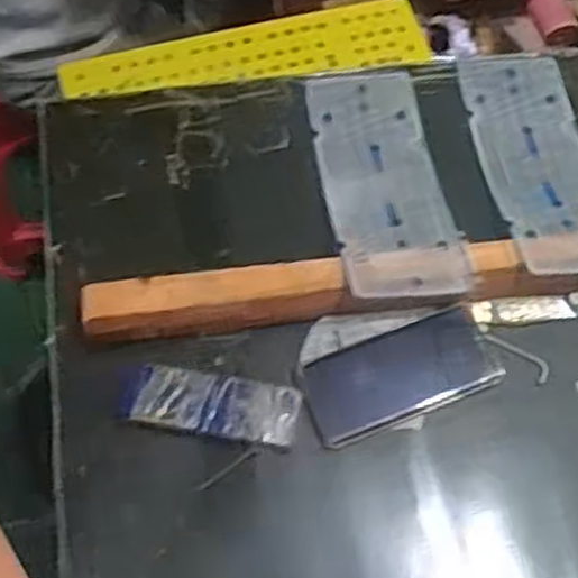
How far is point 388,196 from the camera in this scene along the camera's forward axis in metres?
0.77

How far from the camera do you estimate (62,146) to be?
0.79 m

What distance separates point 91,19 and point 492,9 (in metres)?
0.50

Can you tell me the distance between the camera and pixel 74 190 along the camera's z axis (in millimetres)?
769

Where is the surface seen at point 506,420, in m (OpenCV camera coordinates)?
(0.180, 0.108, 0.710)

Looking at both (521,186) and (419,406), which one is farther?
(521,186)

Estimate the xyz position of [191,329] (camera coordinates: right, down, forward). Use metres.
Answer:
(-0.082, 0.034, 0.720)

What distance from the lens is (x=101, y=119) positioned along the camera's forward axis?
0.81m

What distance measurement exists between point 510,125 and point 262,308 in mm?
323

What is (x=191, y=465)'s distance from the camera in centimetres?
68.8

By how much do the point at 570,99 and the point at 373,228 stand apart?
27.7 centimetres

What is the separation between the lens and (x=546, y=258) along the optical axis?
730mm

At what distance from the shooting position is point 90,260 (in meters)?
0.75

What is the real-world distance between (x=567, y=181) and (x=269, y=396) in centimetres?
34.9

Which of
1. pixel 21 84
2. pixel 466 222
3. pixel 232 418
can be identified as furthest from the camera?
pixel 21 84

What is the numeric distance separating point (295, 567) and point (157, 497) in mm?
120

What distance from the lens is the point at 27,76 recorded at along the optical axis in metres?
1.11

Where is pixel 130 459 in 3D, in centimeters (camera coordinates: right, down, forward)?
(-12.6, 13.6, 69.1)

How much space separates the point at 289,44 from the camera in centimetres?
88.9

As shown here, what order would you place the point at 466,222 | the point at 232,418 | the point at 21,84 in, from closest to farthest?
1. the point at 232,418
2. the point at 466,222
3. the point at 21,84

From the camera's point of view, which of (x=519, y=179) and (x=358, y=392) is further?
(x=519, y=179)

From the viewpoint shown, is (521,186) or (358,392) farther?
(521,186)

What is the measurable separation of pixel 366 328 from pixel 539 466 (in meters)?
0.18
